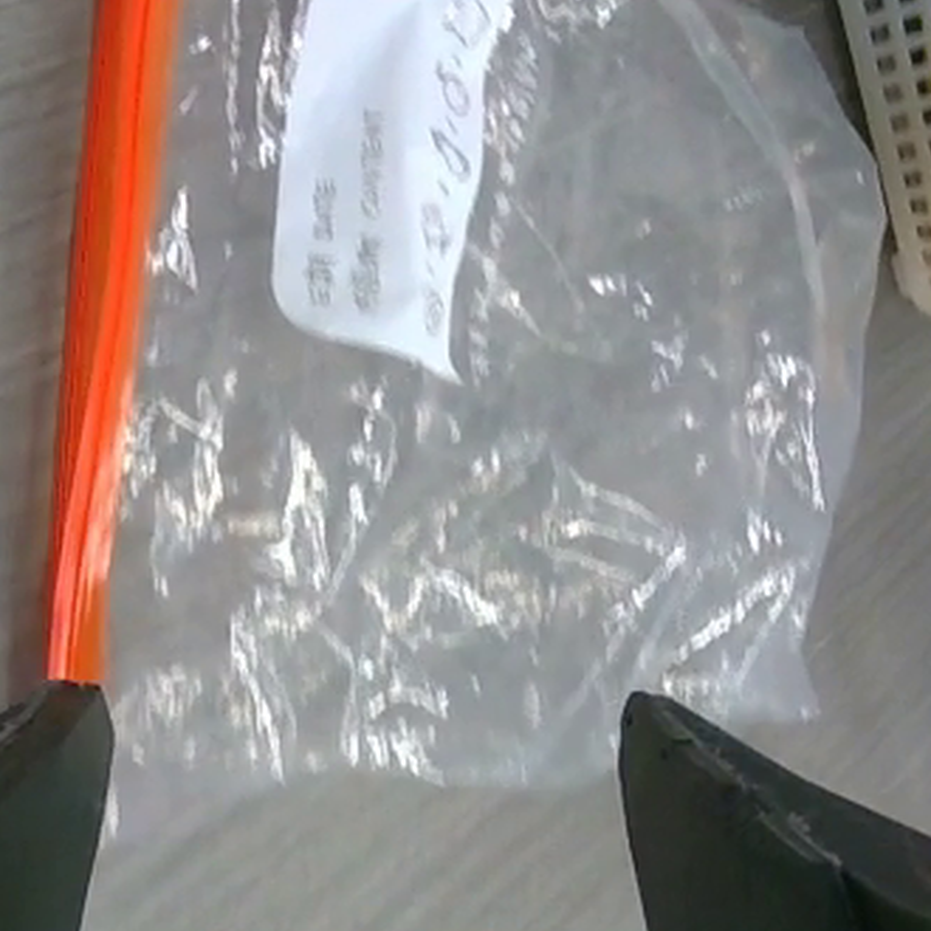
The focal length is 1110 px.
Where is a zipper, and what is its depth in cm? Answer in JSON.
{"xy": [114, 258], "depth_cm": 23.8}
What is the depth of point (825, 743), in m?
0.429
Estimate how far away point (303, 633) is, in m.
0.283
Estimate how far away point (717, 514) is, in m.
0.378
